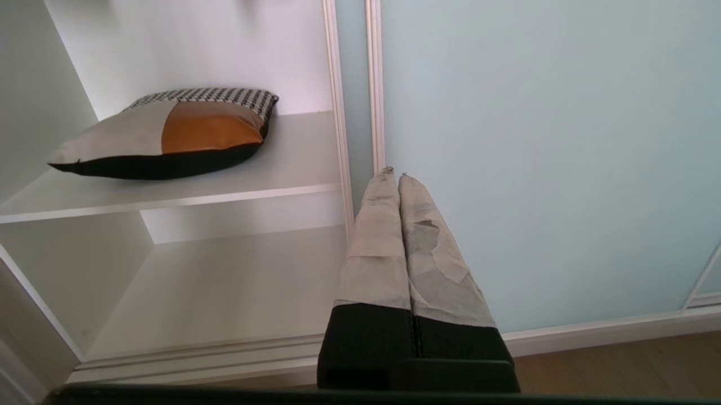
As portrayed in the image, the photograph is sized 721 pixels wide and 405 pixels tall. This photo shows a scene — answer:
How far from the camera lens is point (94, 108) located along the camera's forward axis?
1041mm

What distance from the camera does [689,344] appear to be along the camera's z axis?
0.948m

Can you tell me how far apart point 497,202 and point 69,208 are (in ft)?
2.753

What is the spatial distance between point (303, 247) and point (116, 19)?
82.2cm

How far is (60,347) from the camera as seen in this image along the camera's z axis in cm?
90.4

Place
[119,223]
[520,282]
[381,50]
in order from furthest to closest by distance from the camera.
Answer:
[119,223], [520,282], [381,50]

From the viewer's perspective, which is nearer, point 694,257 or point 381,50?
point 381,50

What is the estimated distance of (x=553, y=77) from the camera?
572 millimetres

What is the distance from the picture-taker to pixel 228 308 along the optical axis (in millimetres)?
1050

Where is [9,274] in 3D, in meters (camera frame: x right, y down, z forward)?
(-0.777, 0.153, 0.782)

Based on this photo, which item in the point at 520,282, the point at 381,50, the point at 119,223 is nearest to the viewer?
the point at 381,50

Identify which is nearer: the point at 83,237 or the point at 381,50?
the point at 381,50

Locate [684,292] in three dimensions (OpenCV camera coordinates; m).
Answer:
(0.786, 0.217, 0.889)

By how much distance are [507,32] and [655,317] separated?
2.858ft

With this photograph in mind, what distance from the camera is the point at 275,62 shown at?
3.317ft

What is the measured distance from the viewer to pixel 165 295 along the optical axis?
1110 mm

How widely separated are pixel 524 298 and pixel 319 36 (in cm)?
84.9

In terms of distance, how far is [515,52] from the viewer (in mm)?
545

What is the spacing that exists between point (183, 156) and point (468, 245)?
615mm

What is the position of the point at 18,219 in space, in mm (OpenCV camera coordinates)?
(-689, 30, 711)

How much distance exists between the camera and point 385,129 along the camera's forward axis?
59.9 cm

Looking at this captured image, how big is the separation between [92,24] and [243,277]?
79.9 cm
